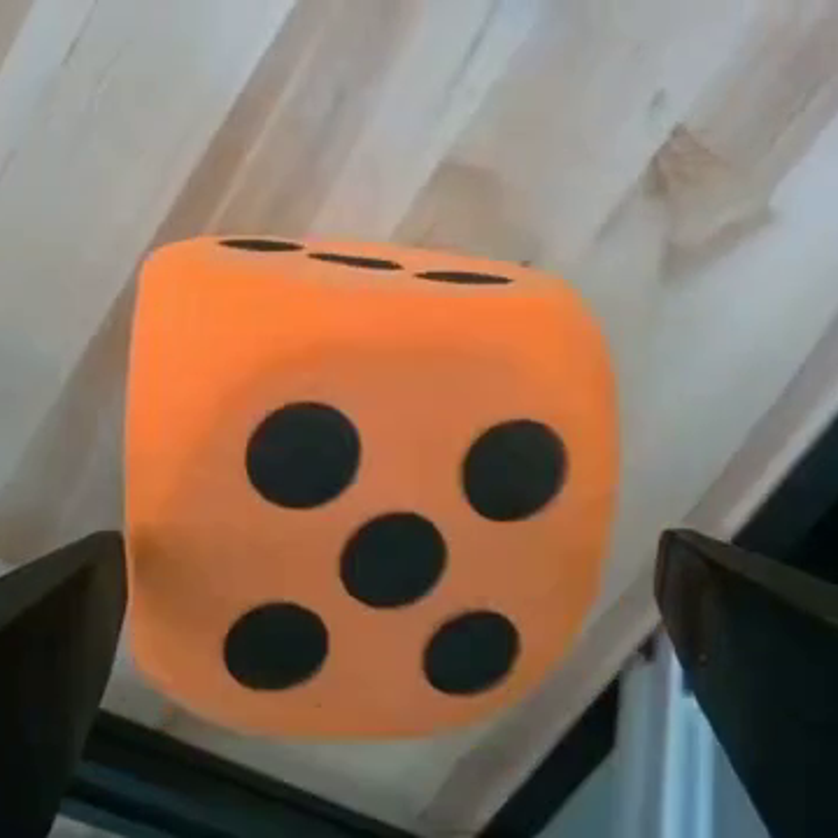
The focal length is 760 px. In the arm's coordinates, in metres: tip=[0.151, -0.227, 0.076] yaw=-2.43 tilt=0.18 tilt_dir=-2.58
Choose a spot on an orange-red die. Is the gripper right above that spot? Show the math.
Orange-red die: pixel (371, 415)
Spot straight below the gripper: (387, 536)
Error right in the picture ≈ -0.003 m
Error up in the picture ≈ 0.020 m
Picture right, in the arm's axes = (cos(yaw), sin(yaw)) = (cos(-2.43), sin(-2.43)) = (-0.757, -0.653)
Picture up, in the arm's axes = (-sin(yaw), cos(yaw)) = (0.653, -0.757)
Move = error right × picture right + error up × picture up = -0.003 × (-0.757, -0.653) + 0.020 × (0.653, -0.757) = (0.015, -0.013) m
New position = tip + move = (0.151, -0.227) + (0.015, -0.013) = (0.166, -0.240) m
Length of the move = √(0.015² + (-0.013)²) = 0.01985 m
Lined up (within 0.02 m)? 0.01985 < 0.02, so yes
